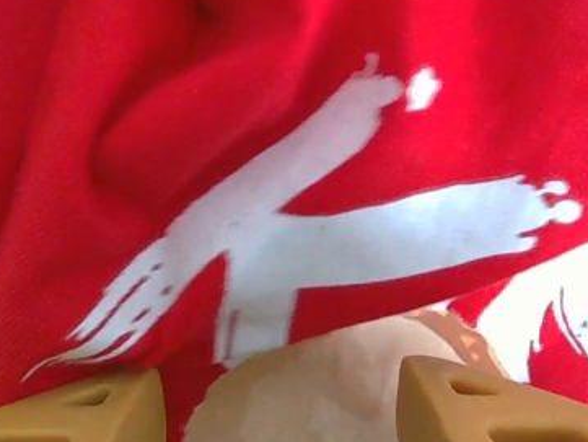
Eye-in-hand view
**Question:** Guess how far the surface at (122, 123) is from the lens.
[1] 0.342 m
[2] 0.039 m
[3] 0.080 m
[4] 0.166 m
**Answer:** [3] 0.080 m

**Question:** Is the surface at (41, 160) farther from the camera than the surface at (365, 331), or is it the other way around?
[1] the surface at (41, 160)
[2] the surface at (365, 331)
**Answer:** [2] the surface at (365, 331)

**Question:** I'd like the distance from the camera to the surface at (217, 108).
[1] 0.080 m
[2] 0.029 m
[3] 0.049 m
**Answer:** [1] 0.080 m

**Question:** The surface at (44, 131) — depth?
[1] 0.079 m
[2] 0.039 m
**Answer:** [1] 0.079 m

